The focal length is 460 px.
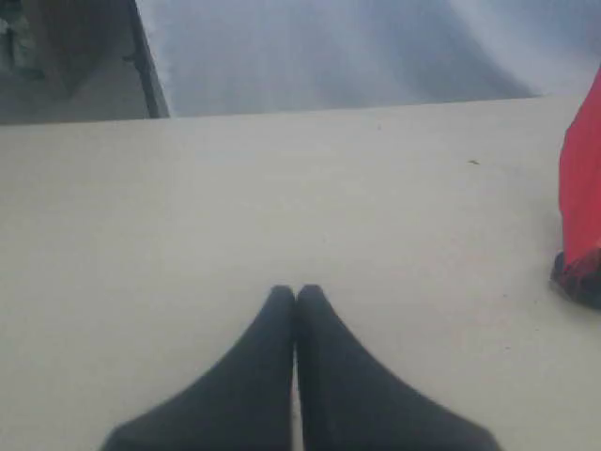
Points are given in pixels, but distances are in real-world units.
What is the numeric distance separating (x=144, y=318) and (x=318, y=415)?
1.061 feet

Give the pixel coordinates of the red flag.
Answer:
(582, 189)

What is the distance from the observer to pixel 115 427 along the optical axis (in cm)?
28.2

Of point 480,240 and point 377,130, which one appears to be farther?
point 377,130

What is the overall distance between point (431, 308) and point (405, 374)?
0.066 meters

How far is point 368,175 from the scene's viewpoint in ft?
1.742

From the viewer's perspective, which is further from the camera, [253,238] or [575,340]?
[253,238]

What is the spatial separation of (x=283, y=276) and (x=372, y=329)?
0.293 feet

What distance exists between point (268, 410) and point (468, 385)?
0.917ft

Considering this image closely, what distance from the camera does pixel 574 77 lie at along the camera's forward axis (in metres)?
0.893

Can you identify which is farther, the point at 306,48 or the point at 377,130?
the point at 306,48

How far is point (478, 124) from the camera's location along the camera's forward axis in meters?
0.640

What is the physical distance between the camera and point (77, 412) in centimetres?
29.2

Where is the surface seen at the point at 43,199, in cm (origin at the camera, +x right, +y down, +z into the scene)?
(-27.4, -0.5, 50.1)

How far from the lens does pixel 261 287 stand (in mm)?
380

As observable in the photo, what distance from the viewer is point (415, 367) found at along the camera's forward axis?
313 mm

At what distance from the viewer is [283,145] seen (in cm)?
60.0

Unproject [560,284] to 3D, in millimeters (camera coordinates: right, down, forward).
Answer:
(208, 63, 372)
